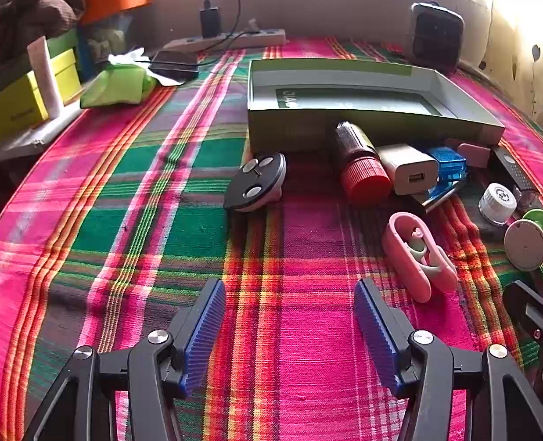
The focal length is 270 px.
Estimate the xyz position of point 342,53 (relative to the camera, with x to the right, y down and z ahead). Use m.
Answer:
(0.124, -0.304, 0.413)

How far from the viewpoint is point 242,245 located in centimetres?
14.4

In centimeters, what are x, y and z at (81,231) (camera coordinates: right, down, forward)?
(-13.3, 0.8, 15.5)

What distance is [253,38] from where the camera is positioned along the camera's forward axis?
1.448ft

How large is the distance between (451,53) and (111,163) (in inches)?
22.08

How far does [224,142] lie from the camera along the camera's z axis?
0.210 metres

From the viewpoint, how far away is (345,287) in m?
0.124

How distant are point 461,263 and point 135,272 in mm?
184

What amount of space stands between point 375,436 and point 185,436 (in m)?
0.076

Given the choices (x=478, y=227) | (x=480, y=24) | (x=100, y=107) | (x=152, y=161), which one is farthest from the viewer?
(x=480, y=24)

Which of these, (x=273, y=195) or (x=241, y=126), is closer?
(x=273, y=195)

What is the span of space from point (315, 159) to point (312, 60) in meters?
0.157

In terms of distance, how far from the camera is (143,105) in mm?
284

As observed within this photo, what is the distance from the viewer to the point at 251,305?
0.393 feet

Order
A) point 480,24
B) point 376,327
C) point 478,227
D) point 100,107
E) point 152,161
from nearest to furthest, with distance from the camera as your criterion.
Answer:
point 376,327 → point 478,227 → point 152,161 → point 100,107 → point 480,24

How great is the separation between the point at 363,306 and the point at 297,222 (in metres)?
0.067

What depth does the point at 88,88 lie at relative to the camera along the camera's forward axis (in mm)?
254

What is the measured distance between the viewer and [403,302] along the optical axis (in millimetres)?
115

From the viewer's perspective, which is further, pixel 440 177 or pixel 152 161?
pixel 152 161

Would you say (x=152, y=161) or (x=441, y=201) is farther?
(x=152, y=161)

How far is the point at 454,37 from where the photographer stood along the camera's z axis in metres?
0.326

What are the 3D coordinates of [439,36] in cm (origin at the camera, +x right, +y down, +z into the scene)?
(30.2, -33.8, 33.8)

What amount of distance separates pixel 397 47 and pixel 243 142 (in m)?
0.553
